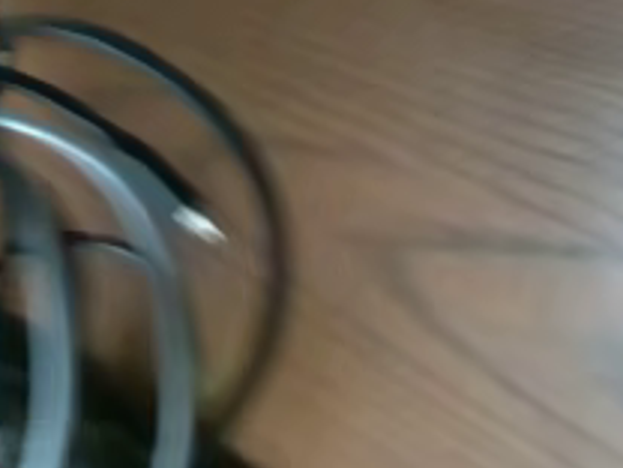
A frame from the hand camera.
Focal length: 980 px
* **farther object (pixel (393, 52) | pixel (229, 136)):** pixel (229, 136)
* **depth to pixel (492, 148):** 13.2in
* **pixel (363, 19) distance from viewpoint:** 13.9in
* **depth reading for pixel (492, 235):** 13.7in
